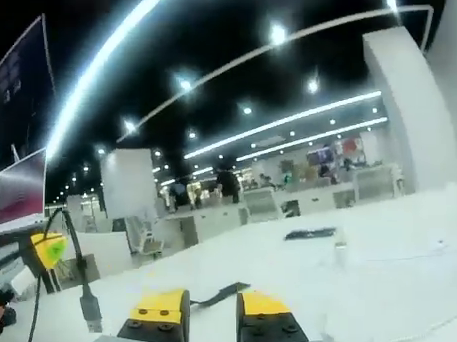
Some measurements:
Determine whether the spot at pixel (115, 258) is positioned farther from the camera than the spot at pixel (114, 95). Reply YES or NO. NO
Report the depth difference of the spot at pixel (147, 38) with respect to the spot at pixel (292, 309). Answer in feet. A rough figure will do. Digits only. 6
What depth does the camera see the spot at pixel (297, 208) at (feet)? A rough figure will do. Digits only. 7
If I'm looking through this camera, how far away is the spot at pixel (82, 174) (feet)? A rough figure will do. Digits only. 14
